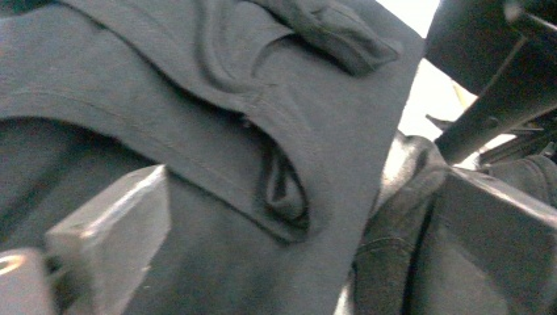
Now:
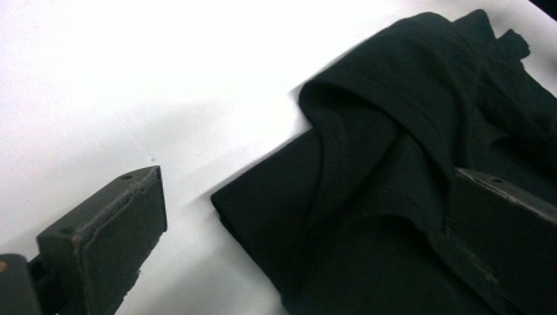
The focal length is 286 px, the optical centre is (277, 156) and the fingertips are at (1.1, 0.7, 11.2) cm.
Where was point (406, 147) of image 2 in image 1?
[97, 43]
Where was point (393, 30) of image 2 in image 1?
out of view
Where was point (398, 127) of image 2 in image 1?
[93, 23]
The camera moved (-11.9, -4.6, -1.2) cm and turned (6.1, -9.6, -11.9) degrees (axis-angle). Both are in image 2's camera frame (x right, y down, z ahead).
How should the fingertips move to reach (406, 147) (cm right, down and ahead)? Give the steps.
Same point in image 1: (97, 43)
Lens distortion: small
Corrected for the turn = (97, 43) rotated by (-6.1, 9.6, 11.9) degrees = (183, 58)
Parallax in x = 183 - 406 = -223 px
Pixels from centre = 183 - 277 = -94 px
Depth = (focal length * move right - pixels from centre * move ahead) / parallax = (286 * (-11.9) - (-94) * (-1.2)) / (-223) = (-3403.4 - 112.8) / (-223) = -3516.2 / (-223) = 15.8 cm
Right of the camera = (x - centre x) * depth / focal length = (406 - 277) * 15.8 / 286 = 7.1 cm
Down from the camera = (y - centre y) * depth / focal length = (147 - 156) * 15.8 / 286 = -0.5 cm
Offset = (right, down, depth) - fingertips = (7.1, -0.5, 15.8) - (1.1, 0.7, 11.2) = (6.0, -1.2, 4.6) cm
Would closing now pinch that exact spot? no
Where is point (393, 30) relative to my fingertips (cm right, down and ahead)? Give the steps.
Same point in image 1: out of view, so can't triangulate
Depth: about 21.6 cm
Right of the camera: about 8.9 cm
Down from the camera: about -9.6 cm
Offset = (right, down, depth) - fingertips = (8.9, -9.6, 21.6) - (1.1, 0.7, 11.2) = (7.8, -10.3, 10.4) cm
Would closing now pinch that exact spot? no
